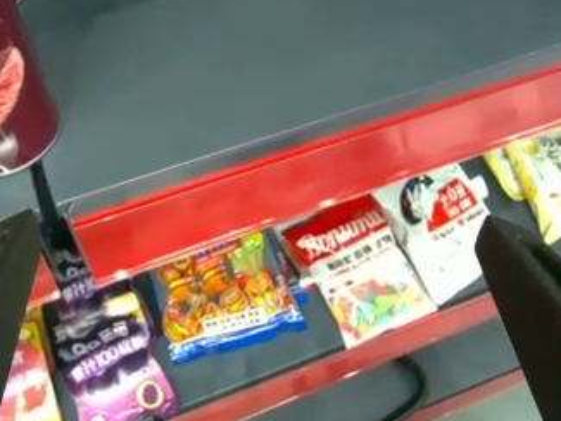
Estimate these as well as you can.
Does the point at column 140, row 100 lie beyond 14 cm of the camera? Yes
